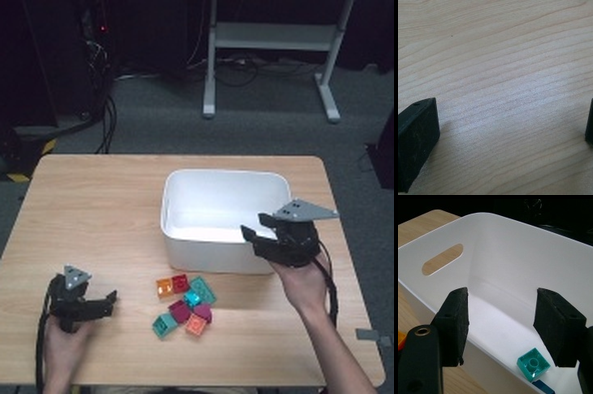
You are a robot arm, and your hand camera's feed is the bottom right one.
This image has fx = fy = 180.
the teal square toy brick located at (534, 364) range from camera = 9.7 in
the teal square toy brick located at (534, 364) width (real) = 1.4 in
